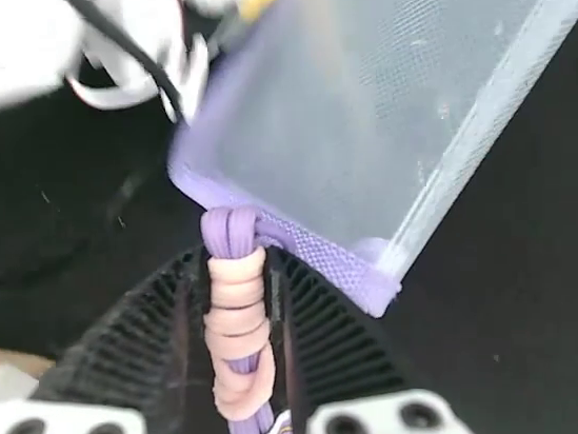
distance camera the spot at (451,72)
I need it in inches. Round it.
approx. 9 inches

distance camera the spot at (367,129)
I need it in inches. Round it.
approx. 9 inches

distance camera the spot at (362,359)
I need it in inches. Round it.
approx. 4 inches

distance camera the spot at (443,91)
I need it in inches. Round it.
approx. 9 inches

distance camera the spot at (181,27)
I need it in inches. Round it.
approx. 8 inches

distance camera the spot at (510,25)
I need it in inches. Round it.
approx. 8 inches

